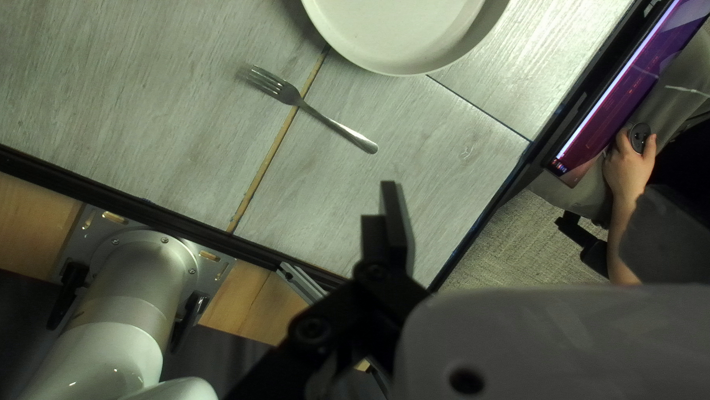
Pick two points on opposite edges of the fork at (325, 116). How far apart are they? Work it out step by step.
Actual span ≈ 17.8 cm
Endpoints: (249, 71), (378, 147)
Span in the image = √((378 - 249)² + (147 - 71)²) = 150 px
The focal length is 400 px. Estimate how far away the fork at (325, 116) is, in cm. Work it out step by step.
Distance = focal length · actual span / span in the image = 400 · 17.8 / 150 = 47.5 cm
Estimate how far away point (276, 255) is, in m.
0.54
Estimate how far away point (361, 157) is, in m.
0.51
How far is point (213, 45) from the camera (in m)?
0.43
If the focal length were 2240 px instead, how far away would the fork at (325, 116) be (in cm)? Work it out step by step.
Distance = focal length · actual span / span in the image = 2240 · 17.8 / 150 = 265.8 cm
